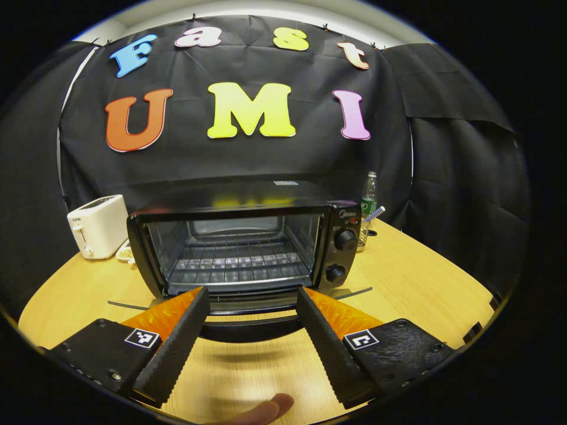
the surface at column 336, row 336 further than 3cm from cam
yes
